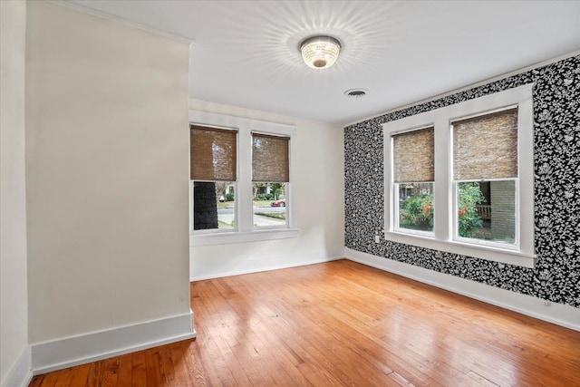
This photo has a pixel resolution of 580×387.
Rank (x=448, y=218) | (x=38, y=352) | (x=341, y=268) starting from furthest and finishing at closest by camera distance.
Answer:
(x=341, y=268) → (x=448, y=218) → (x=38, y=352)

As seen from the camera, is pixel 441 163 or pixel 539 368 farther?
pixel 441 163

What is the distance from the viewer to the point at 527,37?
2.42 m

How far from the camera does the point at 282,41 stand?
2.49 metres

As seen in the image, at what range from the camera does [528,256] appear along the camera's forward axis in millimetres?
2914

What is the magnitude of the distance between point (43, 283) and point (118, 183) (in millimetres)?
841

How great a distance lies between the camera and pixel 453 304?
321cm

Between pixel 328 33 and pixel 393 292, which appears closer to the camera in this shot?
pixel 328 33

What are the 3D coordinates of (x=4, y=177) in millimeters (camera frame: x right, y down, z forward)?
(-1673, -95, 1629)

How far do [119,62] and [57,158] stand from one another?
88 cm

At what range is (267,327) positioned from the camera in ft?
8.75

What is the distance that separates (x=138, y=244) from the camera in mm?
2268

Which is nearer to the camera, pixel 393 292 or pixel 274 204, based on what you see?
pixel 393 292

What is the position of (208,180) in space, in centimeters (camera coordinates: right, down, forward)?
(-122, -19, 420)

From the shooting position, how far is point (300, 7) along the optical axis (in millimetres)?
2045

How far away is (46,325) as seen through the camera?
197cm

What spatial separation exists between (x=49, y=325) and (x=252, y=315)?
1656 millimetres

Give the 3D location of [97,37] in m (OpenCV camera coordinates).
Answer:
(-1.48, -1.20, 2.14)

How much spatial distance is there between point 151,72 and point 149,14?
428 millimetres

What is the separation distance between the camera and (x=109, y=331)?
215 centimetres

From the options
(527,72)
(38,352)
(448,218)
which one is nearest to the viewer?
(38,352)

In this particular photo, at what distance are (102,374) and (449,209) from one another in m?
4.03

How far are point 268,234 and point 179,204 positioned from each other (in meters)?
2.42
